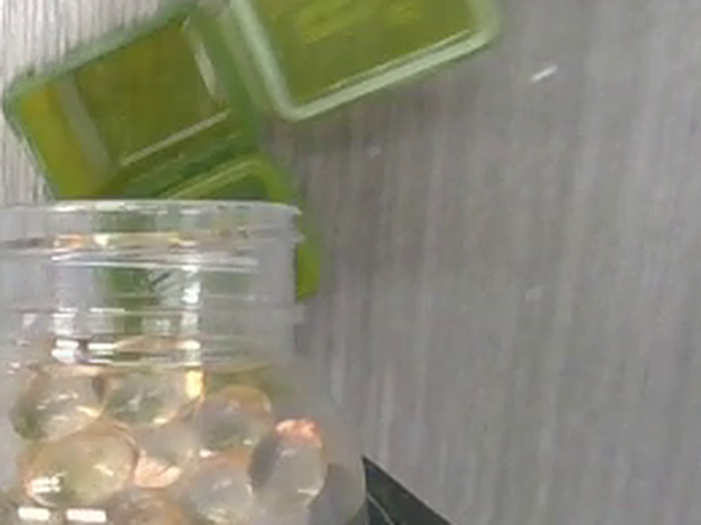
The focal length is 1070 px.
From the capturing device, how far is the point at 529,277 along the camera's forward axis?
22.8cm

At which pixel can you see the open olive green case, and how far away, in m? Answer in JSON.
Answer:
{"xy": [247, 69], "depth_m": 0.191}

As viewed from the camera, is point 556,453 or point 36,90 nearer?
point 36,90

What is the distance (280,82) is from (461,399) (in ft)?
0.274

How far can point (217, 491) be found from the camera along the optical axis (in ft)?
0.327

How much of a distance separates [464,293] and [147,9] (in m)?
0.086

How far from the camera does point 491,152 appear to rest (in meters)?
0.220

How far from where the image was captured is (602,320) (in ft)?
0.767

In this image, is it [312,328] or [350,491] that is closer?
[350,491]

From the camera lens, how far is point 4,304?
10.5cm

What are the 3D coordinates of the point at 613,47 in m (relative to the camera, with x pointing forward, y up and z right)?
(0.219, 0.041, 0.049)

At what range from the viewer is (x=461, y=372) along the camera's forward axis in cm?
23.2

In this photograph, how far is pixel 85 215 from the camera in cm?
10.4

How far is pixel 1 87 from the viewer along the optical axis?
20.0 centimetres

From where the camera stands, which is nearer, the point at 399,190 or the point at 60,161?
the point at 60,161

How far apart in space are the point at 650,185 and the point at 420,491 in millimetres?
79

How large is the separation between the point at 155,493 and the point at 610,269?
0.152 metres

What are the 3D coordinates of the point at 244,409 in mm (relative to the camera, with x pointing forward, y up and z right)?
(105, -15, -11)
